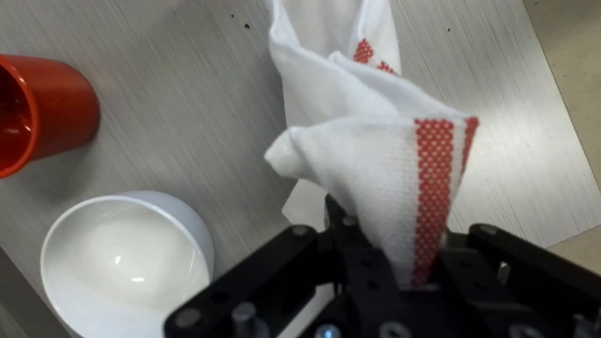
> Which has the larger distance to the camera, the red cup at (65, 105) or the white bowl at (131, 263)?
white bowl
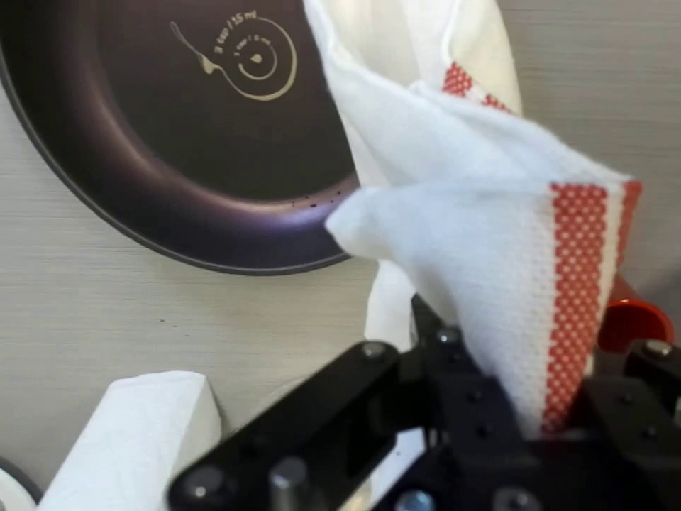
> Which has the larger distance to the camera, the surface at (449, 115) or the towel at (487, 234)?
surface at (449, 115)
